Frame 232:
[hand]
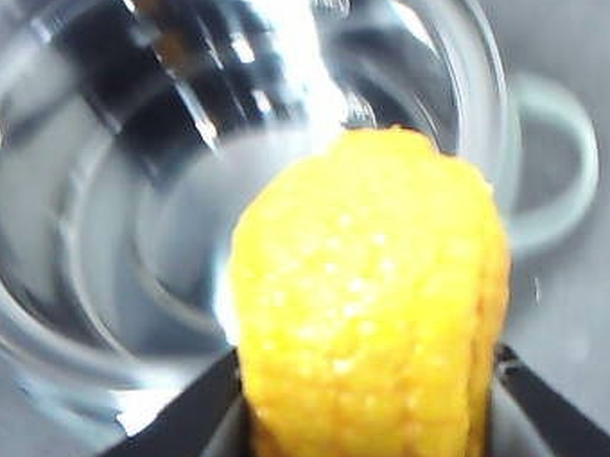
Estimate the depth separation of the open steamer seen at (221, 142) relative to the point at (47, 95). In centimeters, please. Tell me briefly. Something like 6.4 centimeters.
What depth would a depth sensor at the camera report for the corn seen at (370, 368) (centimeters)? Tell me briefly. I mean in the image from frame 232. The depth is 9.4 centimeters.
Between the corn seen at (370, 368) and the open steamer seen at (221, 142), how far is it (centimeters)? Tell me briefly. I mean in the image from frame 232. The distance is about 36.5 centimeters.
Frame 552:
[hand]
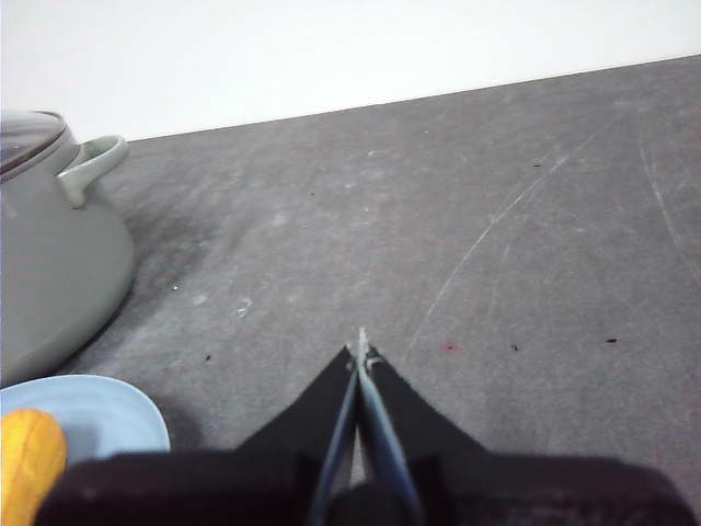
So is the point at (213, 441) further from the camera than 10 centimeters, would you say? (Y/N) Y.
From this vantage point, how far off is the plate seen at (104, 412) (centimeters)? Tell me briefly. That's 29.1 centimeters.
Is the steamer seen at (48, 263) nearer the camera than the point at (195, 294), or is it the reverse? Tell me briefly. Closer: the steamer seen at (48, 263)
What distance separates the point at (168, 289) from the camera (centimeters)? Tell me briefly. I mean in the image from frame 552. Approximately 40.8 centimeters.
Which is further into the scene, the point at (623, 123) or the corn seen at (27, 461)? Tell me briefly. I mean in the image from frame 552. The point at (623, 123) is farther.
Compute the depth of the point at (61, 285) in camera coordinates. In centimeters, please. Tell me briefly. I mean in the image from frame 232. I'd say 38.6 centimeters.
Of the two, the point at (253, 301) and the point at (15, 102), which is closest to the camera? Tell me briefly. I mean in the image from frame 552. It's the point at (253, 301).
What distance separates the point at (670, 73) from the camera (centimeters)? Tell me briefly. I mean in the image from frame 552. Roughly 61.4 centimeters.
